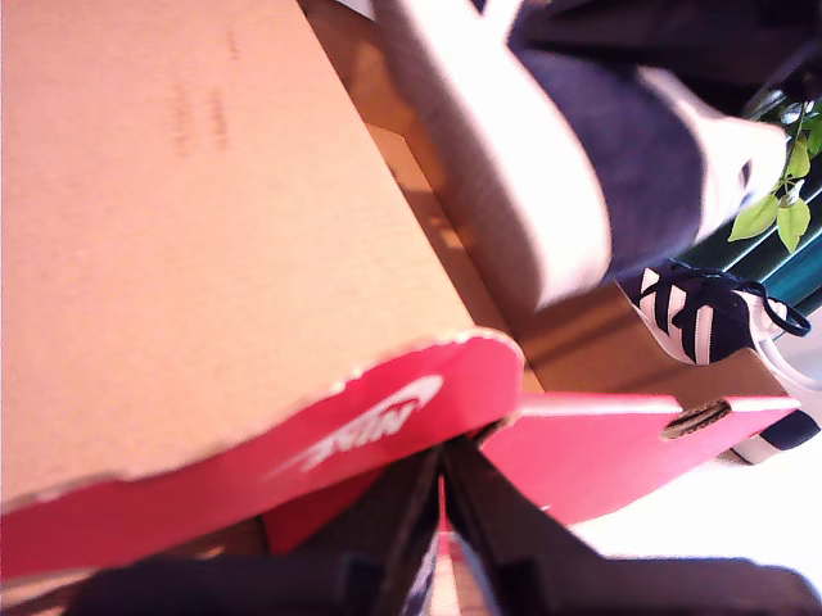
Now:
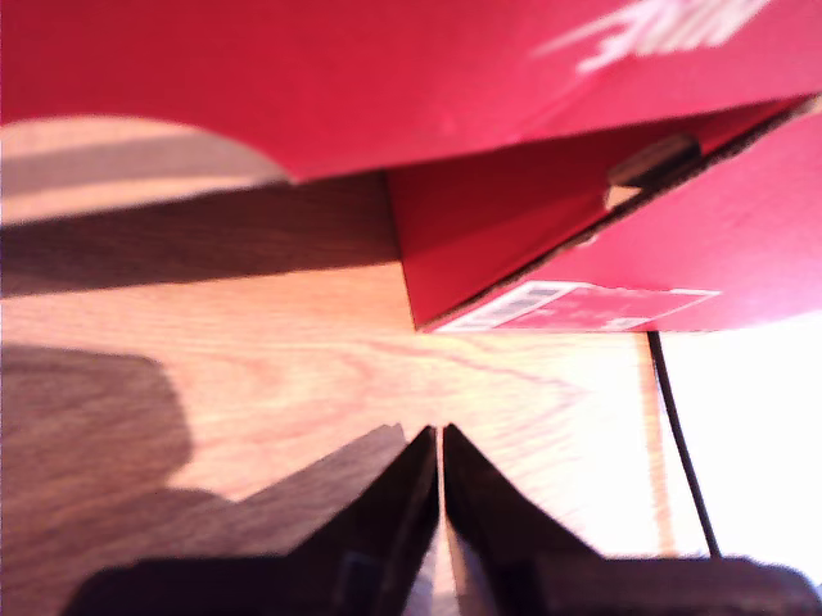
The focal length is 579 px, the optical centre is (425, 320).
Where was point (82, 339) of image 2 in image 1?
out of view
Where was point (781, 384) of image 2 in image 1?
[658, 550]
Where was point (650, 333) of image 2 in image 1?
hidden
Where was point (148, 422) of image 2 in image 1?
out of view
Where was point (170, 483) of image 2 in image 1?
out of view
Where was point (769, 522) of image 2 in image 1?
out of view
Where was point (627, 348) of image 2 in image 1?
hidden
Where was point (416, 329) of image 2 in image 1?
hidden
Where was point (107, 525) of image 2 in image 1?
out of view
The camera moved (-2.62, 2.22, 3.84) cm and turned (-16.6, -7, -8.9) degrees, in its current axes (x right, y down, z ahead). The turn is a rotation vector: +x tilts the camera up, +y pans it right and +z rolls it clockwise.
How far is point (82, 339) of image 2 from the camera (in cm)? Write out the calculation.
Match in image 1: out of view, so can't triangulate
Depth ≈ 12.2 cm
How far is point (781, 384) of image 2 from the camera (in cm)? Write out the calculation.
Match in image 1: (658, 550)
Lens distortion: small
Corrected for the turn = (658, 550) rotated by (16.6, 7, 8.9) degrees = (697, 416)
Disparity in x = 697 - 781 = -84 px
Pixels from centre = 697 - 425 = 272 px
Depth = (focal length * move right - pixels from centre * move ahead) / disparity = (579 * (-2.62) - 272 * 3.84) / (-84) = (-1516.98 - 1044.48) / (-84) = -2561.46 / (-84) = 30.5 cm
